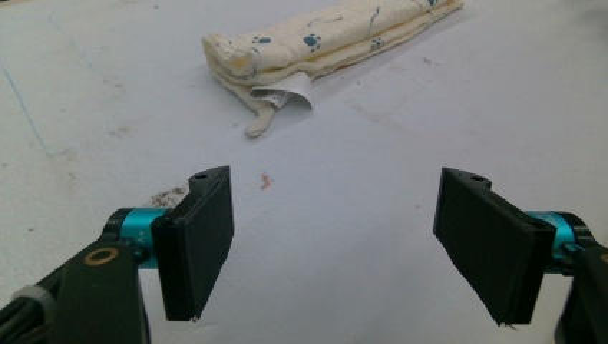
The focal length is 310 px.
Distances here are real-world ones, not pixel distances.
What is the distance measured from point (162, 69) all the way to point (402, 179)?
209 mm

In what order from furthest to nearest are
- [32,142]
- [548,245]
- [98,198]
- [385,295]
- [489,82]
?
[489,82], [32,142], [98,198], [385,295], [548,245]

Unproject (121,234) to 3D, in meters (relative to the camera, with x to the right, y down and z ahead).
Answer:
(-0.045, 0.015, 0.076)

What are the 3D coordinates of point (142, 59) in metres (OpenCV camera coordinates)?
(-0.139, -0.097, 0.266)

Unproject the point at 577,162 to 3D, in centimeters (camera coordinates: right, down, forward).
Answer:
(17.8, -0.6, 20.1)

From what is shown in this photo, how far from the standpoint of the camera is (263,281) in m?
0.146

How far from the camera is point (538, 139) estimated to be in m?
0.213

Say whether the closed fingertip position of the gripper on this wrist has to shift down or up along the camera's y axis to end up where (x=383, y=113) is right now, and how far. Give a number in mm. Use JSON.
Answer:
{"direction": "up", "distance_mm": 50}

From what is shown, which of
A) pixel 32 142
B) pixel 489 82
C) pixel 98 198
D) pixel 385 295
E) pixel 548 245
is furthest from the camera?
pixel 489 82

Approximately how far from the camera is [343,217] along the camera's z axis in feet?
0.557

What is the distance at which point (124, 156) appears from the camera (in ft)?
0.633

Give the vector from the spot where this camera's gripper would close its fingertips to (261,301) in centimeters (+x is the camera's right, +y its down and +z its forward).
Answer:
(-2.9, 5.1, 2.7)

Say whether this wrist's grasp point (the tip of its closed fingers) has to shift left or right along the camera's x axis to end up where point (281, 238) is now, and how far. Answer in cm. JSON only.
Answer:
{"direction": "left", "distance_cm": 2.1}

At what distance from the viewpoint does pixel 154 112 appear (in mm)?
221

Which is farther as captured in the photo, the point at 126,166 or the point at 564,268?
the point at 126,166

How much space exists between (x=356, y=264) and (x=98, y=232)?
0.435 ft

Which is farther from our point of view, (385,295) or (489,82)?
(489,82)

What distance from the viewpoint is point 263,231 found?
0.534 ft

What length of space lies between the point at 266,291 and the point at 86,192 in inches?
4.67

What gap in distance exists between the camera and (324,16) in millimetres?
273

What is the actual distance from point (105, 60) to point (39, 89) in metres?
0.053

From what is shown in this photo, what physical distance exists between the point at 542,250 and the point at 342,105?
180mm

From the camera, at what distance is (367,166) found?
0.634ft

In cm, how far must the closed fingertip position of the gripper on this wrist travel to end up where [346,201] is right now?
6.5

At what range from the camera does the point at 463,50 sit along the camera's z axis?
0.288 metres

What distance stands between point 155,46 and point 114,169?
0.147 metres

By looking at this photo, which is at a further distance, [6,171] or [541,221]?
[6,171]
